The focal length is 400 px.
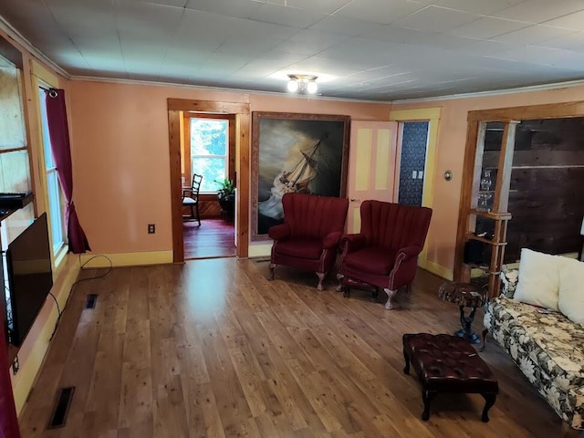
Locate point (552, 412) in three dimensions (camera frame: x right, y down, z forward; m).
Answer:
(1.66, 1.24, 2.55)

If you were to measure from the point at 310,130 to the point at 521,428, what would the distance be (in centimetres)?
413

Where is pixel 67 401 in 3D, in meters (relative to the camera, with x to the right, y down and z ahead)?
(-1.40, 1.13, 2.49)

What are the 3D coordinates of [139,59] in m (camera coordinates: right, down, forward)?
(-1.27, -1.32, 3.32)

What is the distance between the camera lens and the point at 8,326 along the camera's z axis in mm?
2035

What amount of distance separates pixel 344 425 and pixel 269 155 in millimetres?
3739

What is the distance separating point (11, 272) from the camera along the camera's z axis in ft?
6.39

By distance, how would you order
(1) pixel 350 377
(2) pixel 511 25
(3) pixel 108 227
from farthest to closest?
1. (3) pixel 108 227
2. (1) pixel 350 377
3. (2) pixel 511 25

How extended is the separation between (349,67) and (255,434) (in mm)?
2734

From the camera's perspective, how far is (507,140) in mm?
4199

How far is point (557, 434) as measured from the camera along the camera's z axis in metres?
2.35

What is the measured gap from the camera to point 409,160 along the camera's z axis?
6.18 metres

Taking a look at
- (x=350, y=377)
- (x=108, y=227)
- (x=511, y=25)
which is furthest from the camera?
(x=108, y=227)

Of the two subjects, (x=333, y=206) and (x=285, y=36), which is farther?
(x=333, y=206)

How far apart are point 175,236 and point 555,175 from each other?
16.7 ft

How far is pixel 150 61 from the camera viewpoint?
3.38 m

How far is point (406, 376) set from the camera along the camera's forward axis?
2877mm

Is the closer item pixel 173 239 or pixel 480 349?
pixel 480 349

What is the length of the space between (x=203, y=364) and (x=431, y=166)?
3.77 meters

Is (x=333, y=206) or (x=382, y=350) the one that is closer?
(x=382, y=350)

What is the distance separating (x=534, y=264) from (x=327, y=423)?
2.02 m

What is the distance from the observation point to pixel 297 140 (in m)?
5.48

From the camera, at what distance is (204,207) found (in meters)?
8.07
